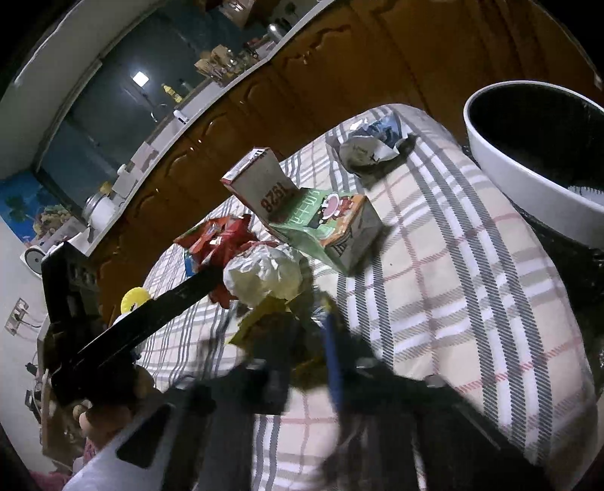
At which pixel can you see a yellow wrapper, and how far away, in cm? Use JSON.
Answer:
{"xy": [261, 321], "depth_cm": 15.2}

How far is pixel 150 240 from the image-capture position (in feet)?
4.356

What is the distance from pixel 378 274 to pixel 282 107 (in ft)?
4.720

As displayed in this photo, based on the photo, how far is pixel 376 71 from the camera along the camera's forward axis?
59.8 centimetres

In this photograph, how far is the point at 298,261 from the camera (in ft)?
0.596

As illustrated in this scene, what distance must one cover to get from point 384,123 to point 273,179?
4.49 inches

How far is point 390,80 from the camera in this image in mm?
597

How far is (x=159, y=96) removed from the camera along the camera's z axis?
48.44 inches

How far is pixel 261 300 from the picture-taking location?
0.529 feet

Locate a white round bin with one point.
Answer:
[529,181]

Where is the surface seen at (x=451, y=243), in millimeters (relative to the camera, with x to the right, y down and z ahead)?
(81, -10, 114)

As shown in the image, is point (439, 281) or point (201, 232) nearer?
point (439, 281)

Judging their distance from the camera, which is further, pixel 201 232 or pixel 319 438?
pixel 201 232

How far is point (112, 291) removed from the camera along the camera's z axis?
832mm

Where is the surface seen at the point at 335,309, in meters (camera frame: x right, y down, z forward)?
(0.018, 0.031, 0.147)

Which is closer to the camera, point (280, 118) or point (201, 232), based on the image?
point (201, 232)

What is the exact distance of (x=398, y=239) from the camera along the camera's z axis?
142 mm

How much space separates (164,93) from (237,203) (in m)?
1.796

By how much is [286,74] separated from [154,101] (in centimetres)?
114.2
